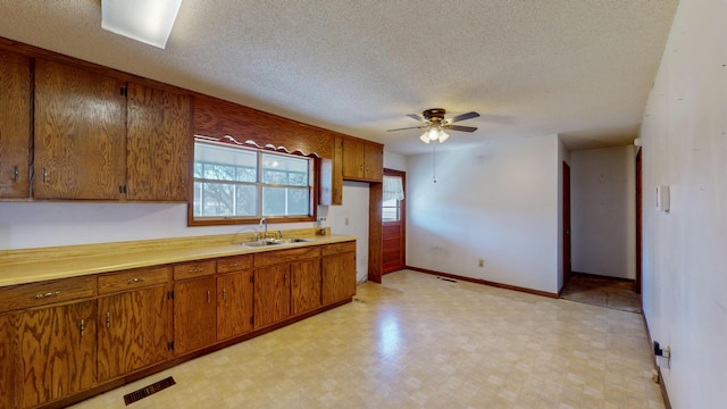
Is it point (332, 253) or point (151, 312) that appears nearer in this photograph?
point (151, 312)

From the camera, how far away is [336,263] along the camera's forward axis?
381cm

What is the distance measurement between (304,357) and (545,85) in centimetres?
310

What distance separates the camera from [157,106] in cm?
255

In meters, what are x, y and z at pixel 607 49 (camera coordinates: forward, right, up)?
(1.93, 1.58, 1.00)

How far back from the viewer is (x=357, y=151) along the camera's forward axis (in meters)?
4.50

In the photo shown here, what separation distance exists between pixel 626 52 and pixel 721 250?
1573mm

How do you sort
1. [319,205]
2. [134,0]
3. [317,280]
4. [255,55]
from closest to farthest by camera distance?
[134,0] < [255,55] < [317,280] < [319,205]

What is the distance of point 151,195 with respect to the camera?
8.30 feet

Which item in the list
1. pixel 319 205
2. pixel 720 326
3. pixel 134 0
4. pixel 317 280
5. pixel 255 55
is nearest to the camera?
pixel 720 326

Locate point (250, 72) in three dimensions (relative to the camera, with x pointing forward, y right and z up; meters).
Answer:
(2.33, -0.88, 1.03)

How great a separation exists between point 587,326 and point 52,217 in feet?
16.6

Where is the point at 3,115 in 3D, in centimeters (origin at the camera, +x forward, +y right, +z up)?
(192, -231, 57)

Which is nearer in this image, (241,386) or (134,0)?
(134,0)

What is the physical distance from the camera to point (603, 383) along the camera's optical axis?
7.36 feet

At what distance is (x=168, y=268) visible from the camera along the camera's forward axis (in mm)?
2385

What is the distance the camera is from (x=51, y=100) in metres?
2.08

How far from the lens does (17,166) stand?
1975 mm

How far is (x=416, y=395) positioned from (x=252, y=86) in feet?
9.07

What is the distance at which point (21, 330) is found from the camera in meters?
1.80

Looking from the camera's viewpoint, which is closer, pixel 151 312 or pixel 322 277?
pixel 151 312

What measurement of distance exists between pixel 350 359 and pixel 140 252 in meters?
2.06

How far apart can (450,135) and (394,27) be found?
2.81 meters
